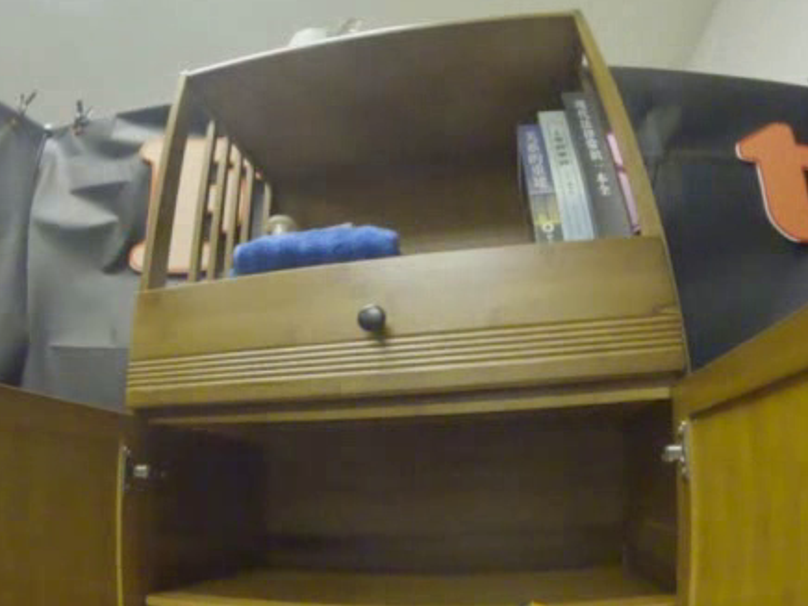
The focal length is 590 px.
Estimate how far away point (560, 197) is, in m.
0.696
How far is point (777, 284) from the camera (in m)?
0.846
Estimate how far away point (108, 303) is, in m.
1.039
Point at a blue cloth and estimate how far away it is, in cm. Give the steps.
Location: (327, 243)
Endpoints: (232, 257), (397, 236)
Span in the image = √((397 − 232)² + (257 − 236)²) = 166 px
Actual span ≈ 18.8 cm
Distance from the camera = focal length × actual span / span in the image = 590 × 18.8 / 166 = 66.8 cm
